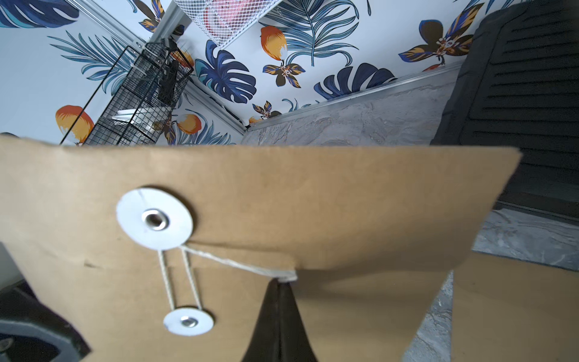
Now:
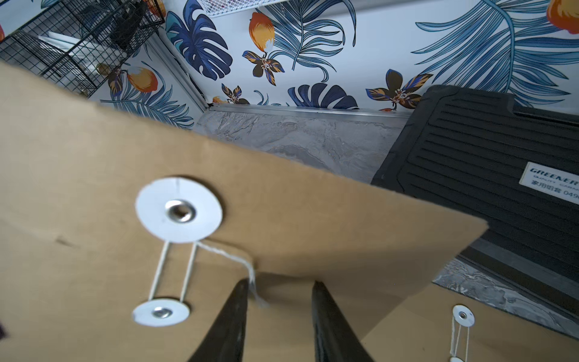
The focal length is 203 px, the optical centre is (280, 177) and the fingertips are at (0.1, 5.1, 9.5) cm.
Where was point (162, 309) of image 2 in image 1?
[189, 319]
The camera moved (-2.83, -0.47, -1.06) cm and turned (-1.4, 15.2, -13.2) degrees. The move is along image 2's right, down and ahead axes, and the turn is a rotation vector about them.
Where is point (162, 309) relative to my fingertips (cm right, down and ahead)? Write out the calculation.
Match in image 1: (189, 319)
Lens distortion: small
Without the rotation = (189, 319) rotated by (1.4, -15.2, 13.2) degrees = (78, 304)
Parallax in x = 78 - 162 = -84 px
Pixels from centre = 78 - 280 = -202 px
Depth = (focal length × move right - pixels from centre × move ahead) / parallax = (203 × (-2.83) - (-202) × (-1.06)) / (-84) = (-574.49 - 214.12) / (-84) = -788.61 / (-84) = 9.4 cm
Right of the camera ≈ -5.5 cm
Down from the camera ≈ 5.7 cm
From the fingertips = (right, down, depth) - fingertips = (-5.5, 5.7, 9.4) - (0.1, 5.1, 9.5) = (-5.6, 0.6, -0.1) cm
Is that point where the fingertips would close? no
